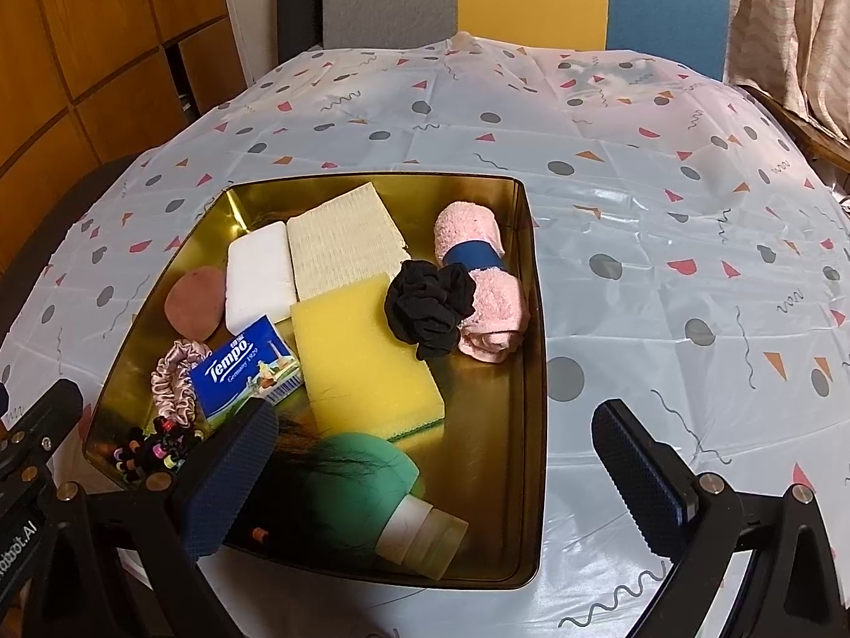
If the robot shifts sideways to the camera's left, does it go toward or away from the blue tissue pack?
toward
To reach the brown rounded sponge seen at (193, 300) from the image centre, should the gripper move towards or away from the image's right edge?
away from
Taking horizontal pixel position as a number rising toward the right, does the green bottle seen at (375, 486) score higher than the pink scrunchie seen at (172, 379)?
yes
A vertical partition drawn in the image halfway between the blue tissue pack and the green bottle seen at (375, 486) splits the picture in two. Which part holds the green bottle seen at (375, 486): left or right?
right
Suppose the picture is rotated 270 degrees clockwise. Is the brown rounded sponge seen at (193, 300) then in the top or bottom half?
bottom
From which side of the photo should a sideways-moving cover start so that the white block seen at (260, 271) stays visible longer than the black scrunchie seen at (432, 303), left or right?
right
